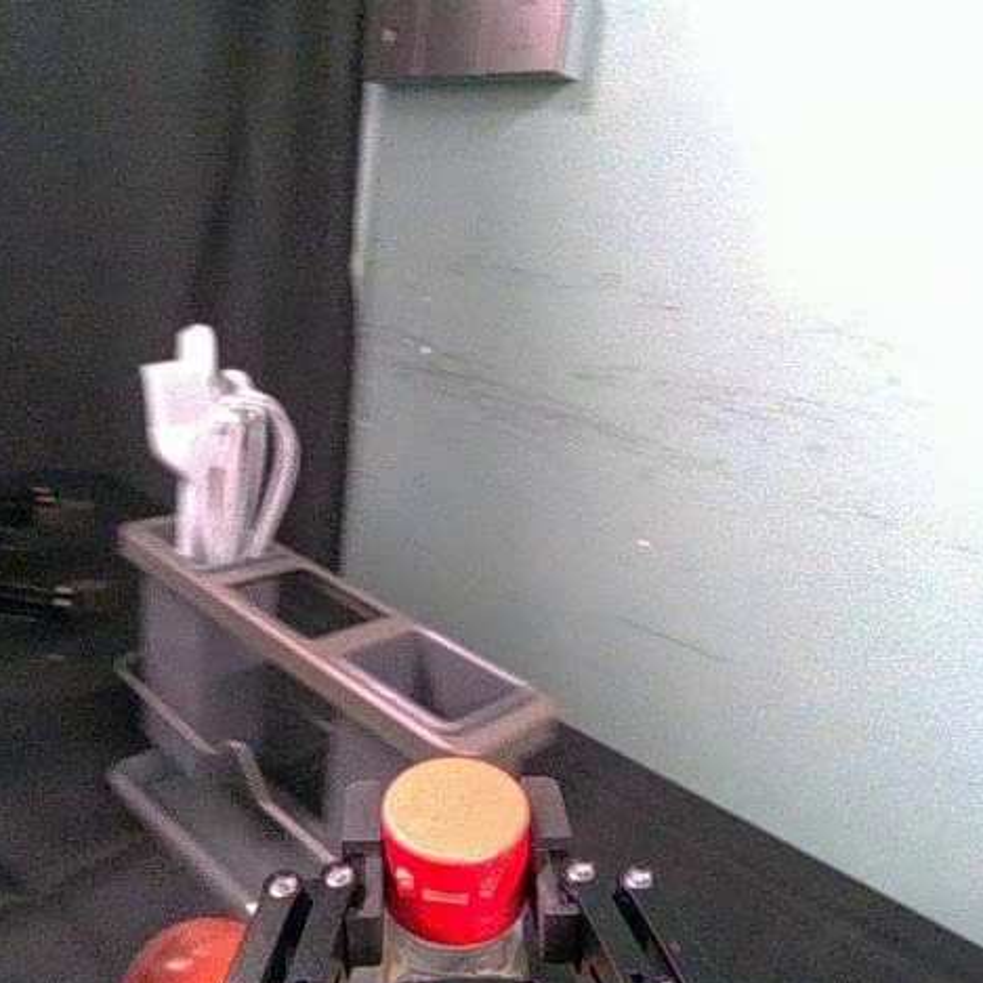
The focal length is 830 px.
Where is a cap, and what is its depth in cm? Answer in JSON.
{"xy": [456, 841], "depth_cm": 12.9}
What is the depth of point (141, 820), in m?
0.449
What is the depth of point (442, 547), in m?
1.052
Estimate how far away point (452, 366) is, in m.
0.976
